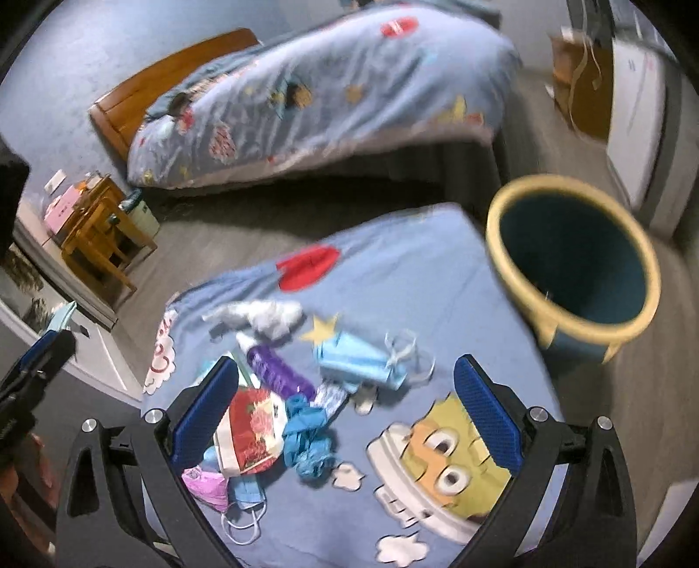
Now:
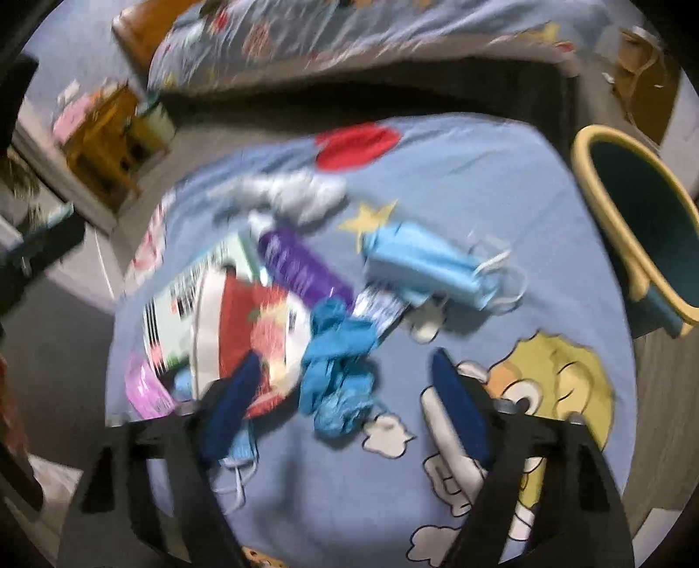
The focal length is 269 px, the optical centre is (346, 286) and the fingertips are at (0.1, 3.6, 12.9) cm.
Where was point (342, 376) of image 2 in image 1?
[309, 441]
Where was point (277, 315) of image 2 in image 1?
[265, 407]
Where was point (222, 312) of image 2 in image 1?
[230, 409]
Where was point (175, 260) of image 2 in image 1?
[185, 367]
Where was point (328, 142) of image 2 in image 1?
[286, 267]
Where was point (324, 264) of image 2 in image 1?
[291, 370]
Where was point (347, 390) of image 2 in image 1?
[312, 449]
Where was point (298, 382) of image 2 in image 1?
[282, 448]
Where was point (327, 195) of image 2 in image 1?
[288, 317]
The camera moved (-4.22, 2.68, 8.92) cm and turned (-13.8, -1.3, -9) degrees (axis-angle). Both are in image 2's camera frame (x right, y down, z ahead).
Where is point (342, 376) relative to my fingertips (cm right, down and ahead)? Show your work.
In image 1: (309, 441)
Lens distortion: too large to triangulate
Depth ≈ 14.1 cm
Right of the camera ≈ -0.2 cm
Down from the camera ≈ 4.9 cm
Offset = (right, down, depth) - fingertips = (-0.2, 4.9, 14.1) - (0.1, 3.6, 12.9) = (-0.3, 1.3, 1.2) cm
Between the fingers? maybe
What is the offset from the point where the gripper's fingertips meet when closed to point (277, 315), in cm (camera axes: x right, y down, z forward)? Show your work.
In image 1: (265, 407)
Lens distortion: too large to triangulate
Depth ≈ 17.1 cm
Right of the camera = (x - centre x) * depth / focal length = (277 - 346) * 17.1 / 269 = -4.4 cm
Down from the camera = (y - centre y) * depth / focal length = (315 - 286) * 17.1 / 269 = 1.8 cm
Offset = (right, down, depth) - fingertips = (-4.4, 1.8, 17.1) - (0.1, 3.6, 12.9) = (-4.5, -1.8, 4.2) cm
Between the fingers? no
